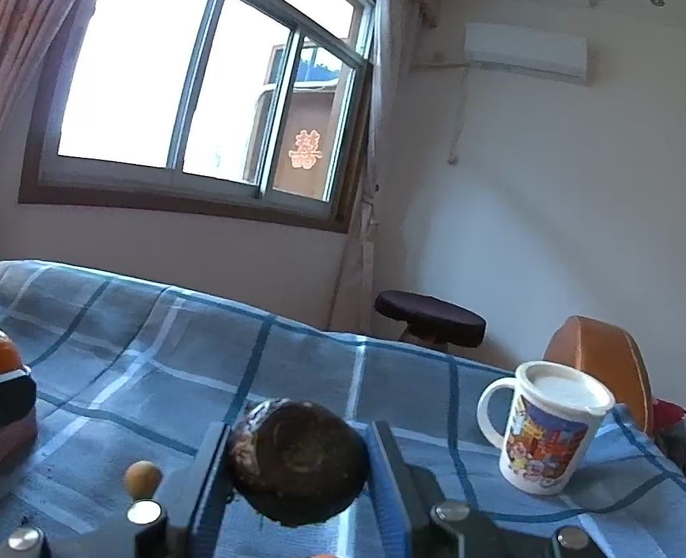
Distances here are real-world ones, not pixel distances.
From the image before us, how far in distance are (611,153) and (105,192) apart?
2526 millimetres

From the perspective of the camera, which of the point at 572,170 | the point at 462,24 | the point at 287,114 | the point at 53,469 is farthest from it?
the point at 462,24

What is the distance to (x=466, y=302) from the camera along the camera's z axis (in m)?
2.496

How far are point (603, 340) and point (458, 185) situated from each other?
5.090 feet

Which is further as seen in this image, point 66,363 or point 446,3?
point 446,3

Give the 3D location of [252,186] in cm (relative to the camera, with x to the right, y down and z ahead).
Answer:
(-42.0, -44.5, 190.9)

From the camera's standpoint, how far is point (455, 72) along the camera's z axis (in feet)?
8.077

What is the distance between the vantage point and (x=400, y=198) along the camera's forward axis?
8.883ft

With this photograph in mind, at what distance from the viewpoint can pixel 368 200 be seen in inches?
99.07

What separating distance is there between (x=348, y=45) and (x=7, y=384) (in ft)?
8.680

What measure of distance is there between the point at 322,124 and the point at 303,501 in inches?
95.51

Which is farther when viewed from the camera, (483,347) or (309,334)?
(483,347)

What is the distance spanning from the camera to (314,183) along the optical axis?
2.382 metres

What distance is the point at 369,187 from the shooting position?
2.504 m

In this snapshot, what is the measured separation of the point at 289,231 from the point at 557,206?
1548 mm

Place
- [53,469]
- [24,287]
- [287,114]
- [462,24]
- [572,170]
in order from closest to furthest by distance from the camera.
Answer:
1. [53,469]
2. [24,287]
3. [287,114]
4. [572,170]
5. [462,24]

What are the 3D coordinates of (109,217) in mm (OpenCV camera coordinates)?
(-778, -229, 1232)

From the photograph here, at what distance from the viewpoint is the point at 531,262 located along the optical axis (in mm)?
2279

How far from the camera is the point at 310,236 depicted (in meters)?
2.265

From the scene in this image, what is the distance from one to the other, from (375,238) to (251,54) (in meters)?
1.479

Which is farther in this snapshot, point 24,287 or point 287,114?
point 287,114

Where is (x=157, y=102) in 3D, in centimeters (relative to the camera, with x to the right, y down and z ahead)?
(-68.2, -69.7, 137.3)

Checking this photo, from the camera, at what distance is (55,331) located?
367mm
